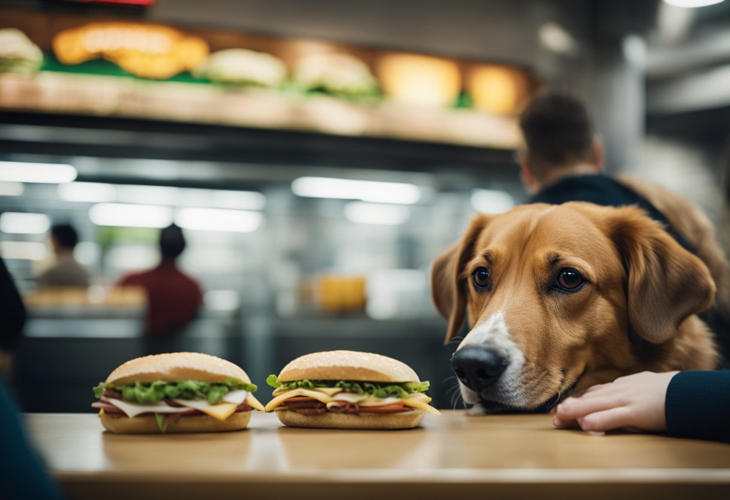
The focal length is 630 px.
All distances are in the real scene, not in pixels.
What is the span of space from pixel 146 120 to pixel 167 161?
36 centimetres

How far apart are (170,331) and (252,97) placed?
6.58ft

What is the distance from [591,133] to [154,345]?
3634 millimetres

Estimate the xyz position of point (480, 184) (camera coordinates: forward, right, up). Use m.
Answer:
(6.01, 1.10, 0.62)

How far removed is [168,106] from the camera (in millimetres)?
5062

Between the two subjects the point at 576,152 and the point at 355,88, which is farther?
the point at 355,88

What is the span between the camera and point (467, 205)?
6.00m

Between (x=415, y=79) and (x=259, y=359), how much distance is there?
2870 millimetres

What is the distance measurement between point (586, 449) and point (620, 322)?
0.69 m

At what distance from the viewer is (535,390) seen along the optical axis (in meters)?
1.52

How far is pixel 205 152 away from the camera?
5242 mm

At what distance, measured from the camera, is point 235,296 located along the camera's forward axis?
5.79 meters

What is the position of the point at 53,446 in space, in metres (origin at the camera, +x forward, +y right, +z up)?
(1.07, -0.52, -0.33)

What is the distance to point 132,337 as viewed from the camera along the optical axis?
4883 millimetres

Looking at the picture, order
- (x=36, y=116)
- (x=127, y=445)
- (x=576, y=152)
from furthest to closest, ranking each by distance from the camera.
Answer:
(x=36, y=116) > (x=576, y=152) > (x=127, y=445)

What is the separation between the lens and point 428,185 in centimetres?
590

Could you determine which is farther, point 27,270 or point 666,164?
point 666,164

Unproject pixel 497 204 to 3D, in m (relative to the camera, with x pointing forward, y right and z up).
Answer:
(6.30, 1.32, 0.46)

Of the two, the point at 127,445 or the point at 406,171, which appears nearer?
the point at 127,445

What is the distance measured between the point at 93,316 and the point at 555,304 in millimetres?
4167

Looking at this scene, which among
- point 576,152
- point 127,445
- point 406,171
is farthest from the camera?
point 406,171

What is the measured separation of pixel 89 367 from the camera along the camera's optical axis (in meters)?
4.76

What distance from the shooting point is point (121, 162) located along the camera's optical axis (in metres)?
5.09
